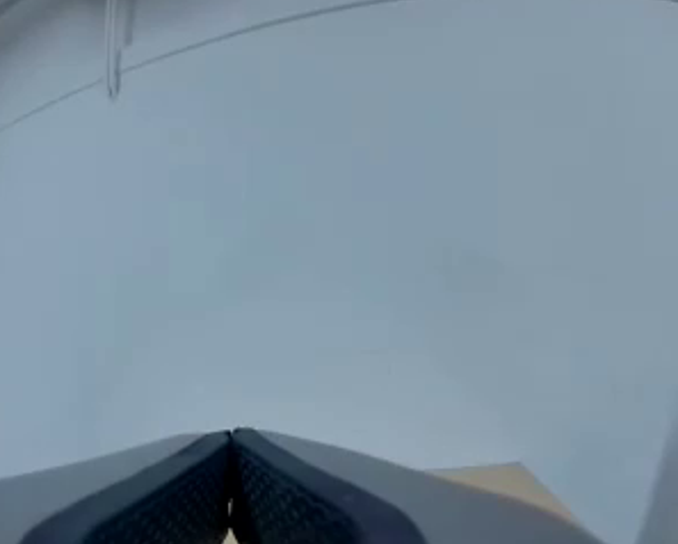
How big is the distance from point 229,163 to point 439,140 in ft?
1.907

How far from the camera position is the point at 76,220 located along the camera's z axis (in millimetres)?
950

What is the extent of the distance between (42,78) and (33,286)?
3.263ft

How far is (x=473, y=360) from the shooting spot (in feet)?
2.723

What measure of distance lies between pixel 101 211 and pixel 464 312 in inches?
43.88

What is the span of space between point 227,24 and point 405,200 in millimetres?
877

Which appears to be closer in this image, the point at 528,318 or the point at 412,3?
the point at 528,318

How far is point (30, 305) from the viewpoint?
91.8cm

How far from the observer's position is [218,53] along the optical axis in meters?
1.001

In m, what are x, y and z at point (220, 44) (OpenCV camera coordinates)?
(-0.363, -0.784, 1.006)

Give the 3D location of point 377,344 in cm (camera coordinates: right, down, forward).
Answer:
(9.6, 17.2, 84.8)

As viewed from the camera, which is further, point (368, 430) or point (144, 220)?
point (144, 220)

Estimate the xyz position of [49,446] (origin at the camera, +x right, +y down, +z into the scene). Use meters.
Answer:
(-0.958, 0.633, 0.844)

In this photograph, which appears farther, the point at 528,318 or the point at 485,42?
the point at 485,42

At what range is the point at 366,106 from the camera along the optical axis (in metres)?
0.938

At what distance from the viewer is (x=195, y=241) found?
91.3 centimetres

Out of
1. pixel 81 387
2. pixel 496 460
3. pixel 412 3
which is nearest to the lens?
pixel 496 460

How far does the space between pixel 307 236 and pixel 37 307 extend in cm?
99.0

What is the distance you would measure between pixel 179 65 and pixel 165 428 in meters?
1.200

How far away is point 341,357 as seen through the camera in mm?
848

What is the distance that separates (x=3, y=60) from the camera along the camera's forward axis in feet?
3.661

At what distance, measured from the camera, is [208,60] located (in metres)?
1.000

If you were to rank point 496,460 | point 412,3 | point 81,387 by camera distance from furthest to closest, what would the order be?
1. point 412,3
2. point 81,387
3. point 496,460
